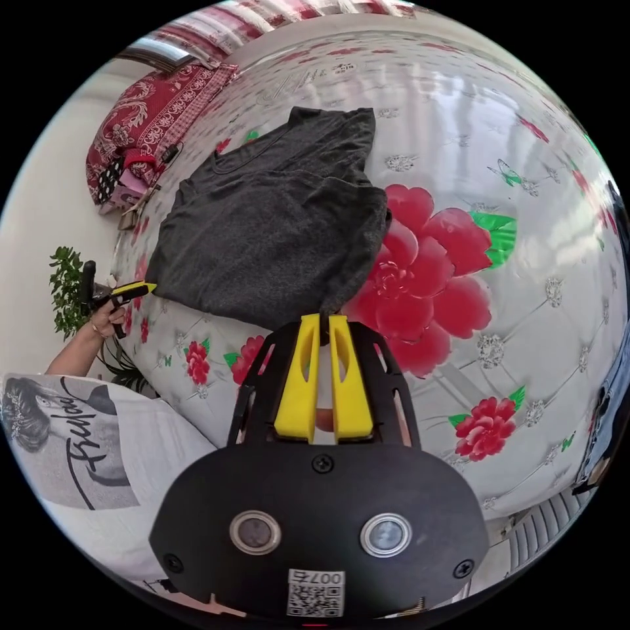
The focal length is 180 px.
**Can you tell if pixel (440, 374) is more than 3.4in away from the camera? Reply YES or NO.**
YES.

**what depth is pixel (442, 399) at
A rough figure will do.**
About 6in.

**Estimate the distance from the camera to pixel (321, 180). A rough figure will do.**
About 8in.

**Tell me the distance between the camera and pixel (364, 212). A rough figure will do.**
About 7in.

**If you measured straight from pixel (440, 374) to pixel (325, 278) with a ruler, what would you get? A rough figure will do.**
About 6in.

